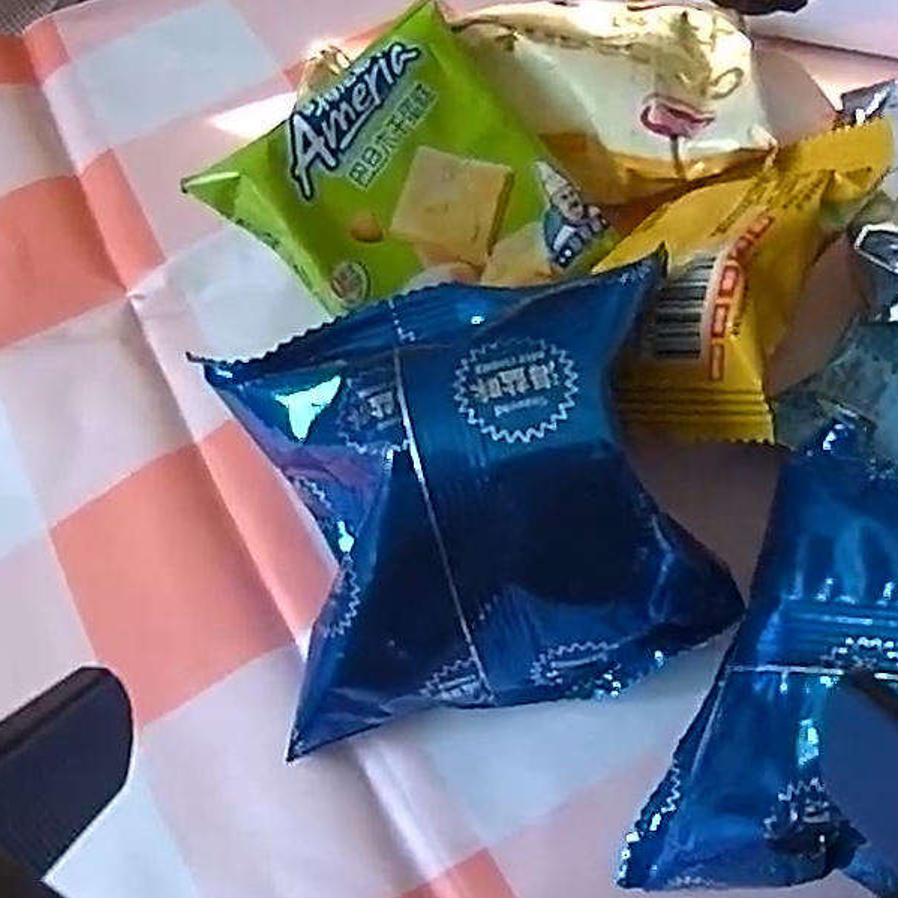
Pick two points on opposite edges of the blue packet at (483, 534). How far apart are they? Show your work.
Physical size ≈ 7.7 cm
Endpoints: (431, 292), (520, 706)
Size in pixels = √((520 − 431)² + (706 − 292)²) = 423 px
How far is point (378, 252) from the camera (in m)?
0.228
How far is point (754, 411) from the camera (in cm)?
19.1
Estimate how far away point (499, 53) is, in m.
0.246
